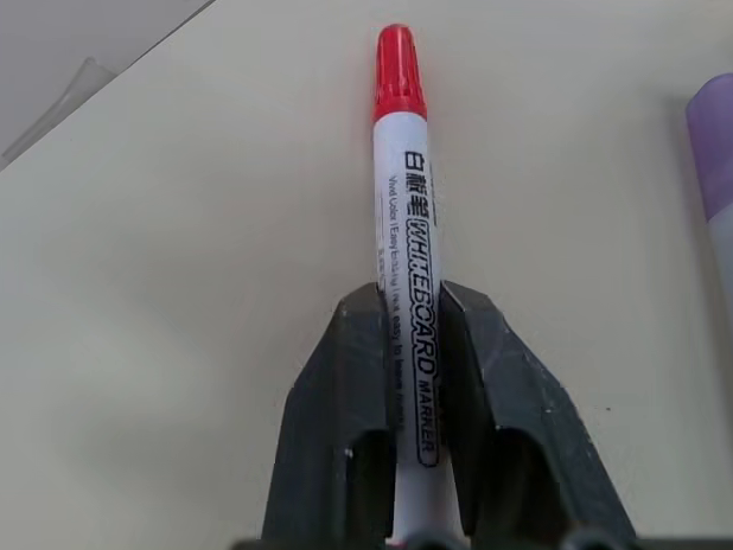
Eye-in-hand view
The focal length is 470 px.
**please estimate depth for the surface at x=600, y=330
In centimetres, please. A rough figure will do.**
10 centimetres

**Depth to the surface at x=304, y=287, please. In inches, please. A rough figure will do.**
4 inches

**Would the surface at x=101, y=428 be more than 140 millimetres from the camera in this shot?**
No

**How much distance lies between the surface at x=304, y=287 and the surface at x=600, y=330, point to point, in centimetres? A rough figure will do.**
6 centimetres

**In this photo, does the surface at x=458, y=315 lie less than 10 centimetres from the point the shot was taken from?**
Yes

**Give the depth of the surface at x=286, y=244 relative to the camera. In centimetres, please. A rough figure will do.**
11 centimetres

